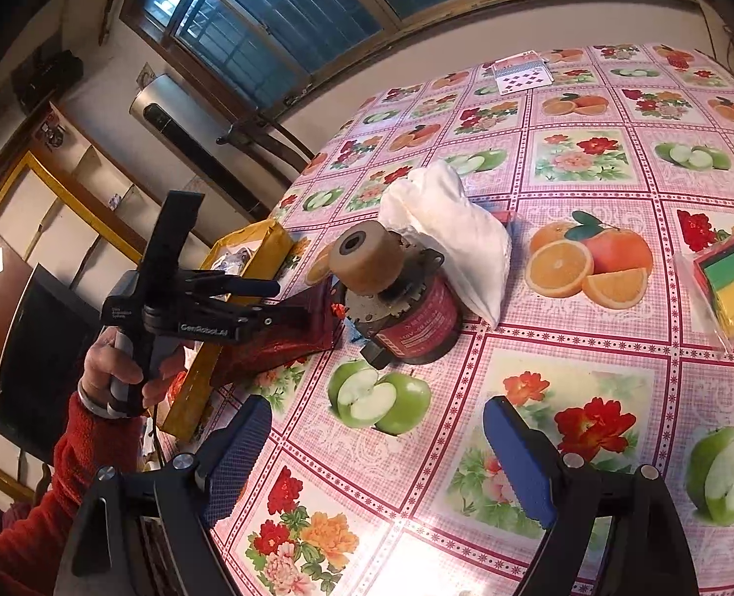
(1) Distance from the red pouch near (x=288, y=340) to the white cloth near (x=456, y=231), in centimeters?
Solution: About 16.5 centimeters.
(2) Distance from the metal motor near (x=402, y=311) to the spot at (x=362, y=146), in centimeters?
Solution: About 44.8 centimeters.
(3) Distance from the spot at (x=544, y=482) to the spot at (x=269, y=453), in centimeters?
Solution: About 21.9 centimeters.
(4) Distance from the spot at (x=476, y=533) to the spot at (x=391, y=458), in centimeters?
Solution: About 7.0 centimeters.
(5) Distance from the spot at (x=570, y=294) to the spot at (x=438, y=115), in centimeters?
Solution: About 40.2 centimeters.
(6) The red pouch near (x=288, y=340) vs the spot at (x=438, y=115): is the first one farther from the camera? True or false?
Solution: false
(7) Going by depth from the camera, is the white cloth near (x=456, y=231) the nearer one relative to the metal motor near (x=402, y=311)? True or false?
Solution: false
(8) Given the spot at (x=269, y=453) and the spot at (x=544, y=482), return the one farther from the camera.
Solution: That would be the spot at (x=269, y=453).
